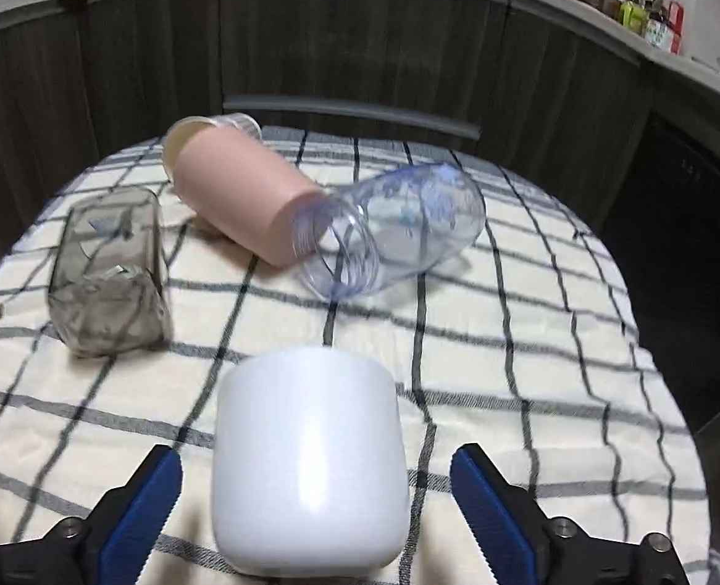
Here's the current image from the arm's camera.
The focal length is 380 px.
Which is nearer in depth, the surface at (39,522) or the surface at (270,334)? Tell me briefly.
The surface at (39,522) is the nearer one.
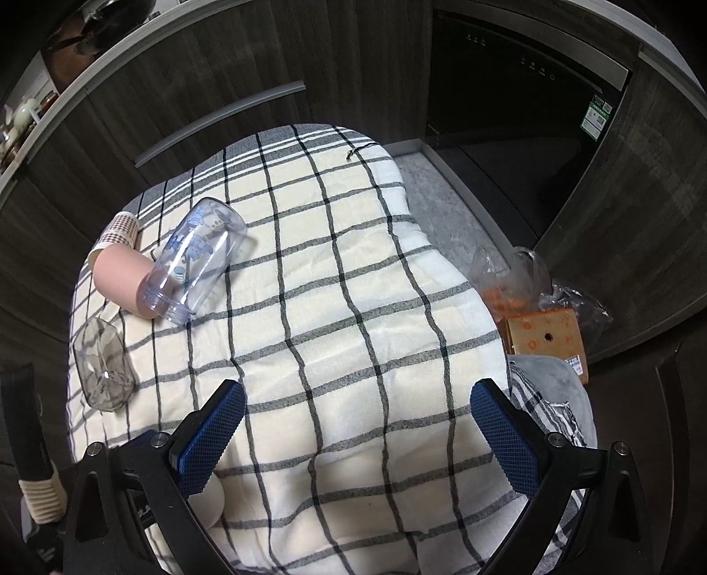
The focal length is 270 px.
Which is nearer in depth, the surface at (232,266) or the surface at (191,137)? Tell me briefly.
The surface at (232,266) is the nearer one.
